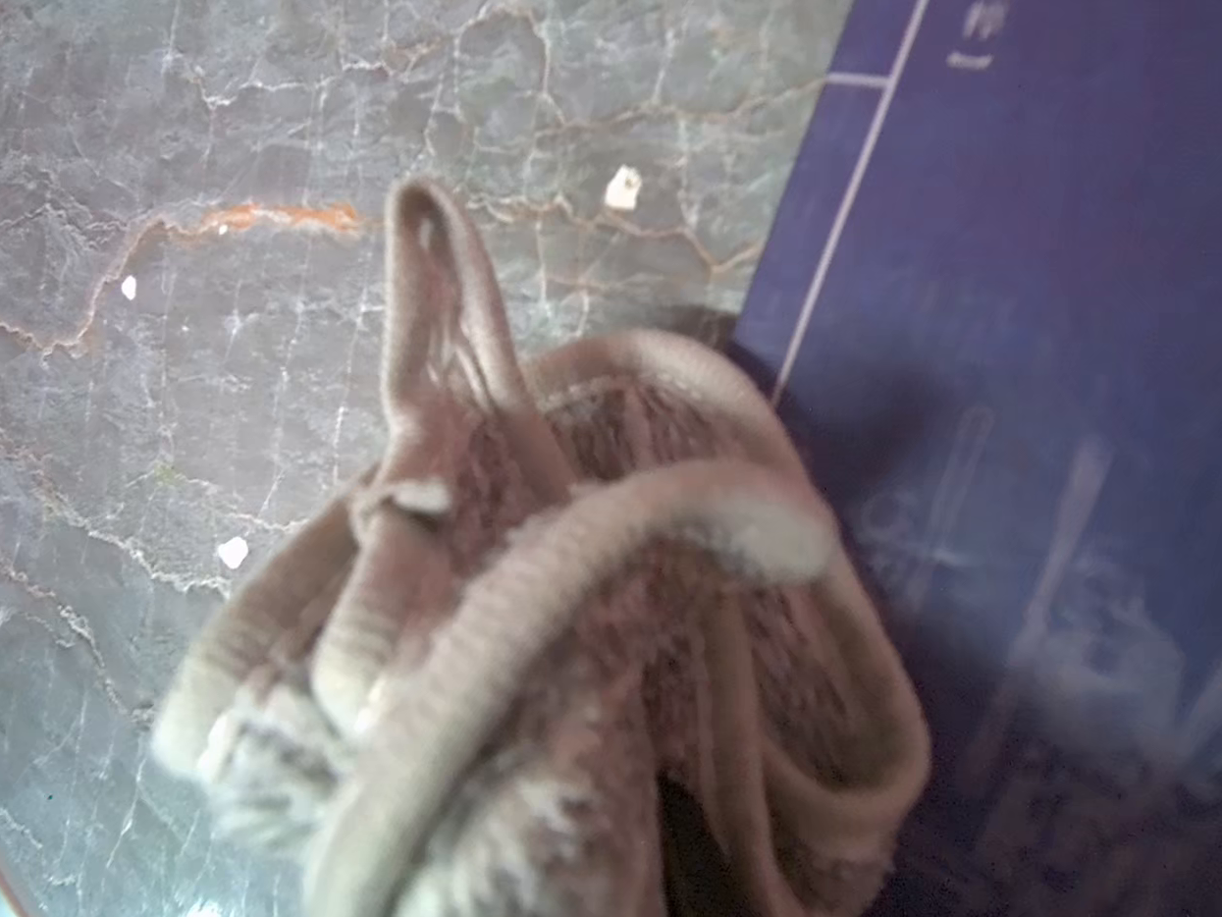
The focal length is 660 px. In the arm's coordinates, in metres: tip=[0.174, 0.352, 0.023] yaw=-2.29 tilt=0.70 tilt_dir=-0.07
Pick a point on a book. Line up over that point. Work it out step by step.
Book: pixel (1131, 324)
Going straight down, the gripper lands at: (600, 803)
Offset right in the image ~ 0.068 m
Offset up in the image ~ 0.064 m
Image right, in the arm's axes = (cos(yaw), sin(yaw)) = (cos(-2.29), sin(-2.29)) = (-0.659, -0.752)
Image up, in the arm's axes = (-sin(yaw), cos(yaw)) = (0.752, -0.659)
Move = offset right * image right + offset up * image up = 0.068 * (-0.659, -0.752) + 0.064 * (0.752, -0.659) = (0.003, -0.093) m
Goal = tip + move = (0.174, 0.352) + (0.003, -0.093) = (0.177, 0.259) m
Length of the move = sqrt(0.003**2 + (-0.093)**2) = 0.093 m
Already lined up (within 0.02 m)? 0.093 >= 0.02, so no
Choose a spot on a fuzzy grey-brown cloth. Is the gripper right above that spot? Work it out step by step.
Fuzzy grey-brown cloth: pixel (463, 839)
Going straight down, the gripper lands at: (600, 803)
Offset right in the image ~ 0.013 m (as if seen from straight overhead; perspective puts the point's pixel left of the landing spot)
Offset up in the image ~ 0.020 m (as if seen from straight overhead; perspective puts the point's pixel below the landing spot)
Image right, in the arm's axes = (cos(yaw), sin(yaw)) = (cos(-2.29), sin(-2.29)) = (-0.659, -0.752)
Image up, in the arm's axes = (-sin(yaw), cos(yaw)) = (0.752, -0.659)
Move = offset right * image right + offset up * image up = 0.013 * (-0.659, -0.752) + 0.020 * (0.752, -0.659) = (0.006, -0.023) m
Goal = tip + move = (0.174, 0.352) + (0.006, -0.023) = (0.180, 0.329) m
Length of the move = sqrt(0.006**2 + (-0.023)**2) = 0.024 m
Lined up (within 0.02 m)? 0.024 >= 0.02, so no
